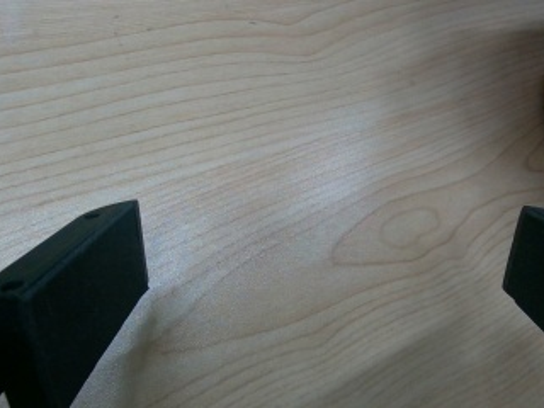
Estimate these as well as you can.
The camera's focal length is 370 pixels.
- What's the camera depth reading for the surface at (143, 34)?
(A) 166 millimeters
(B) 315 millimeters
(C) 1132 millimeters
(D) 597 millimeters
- (A) 166 millimeters
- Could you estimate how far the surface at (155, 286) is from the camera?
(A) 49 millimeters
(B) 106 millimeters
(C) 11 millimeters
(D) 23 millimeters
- (B) 106 millimeters
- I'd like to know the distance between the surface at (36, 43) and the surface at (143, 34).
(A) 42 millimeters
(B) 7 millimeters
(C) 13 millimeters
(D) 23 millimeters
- (A) 42 millimeters
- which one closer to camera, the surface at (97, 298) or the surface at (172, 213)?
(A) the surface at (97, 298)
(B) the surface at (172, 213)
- (A) the surface at (97, 298)
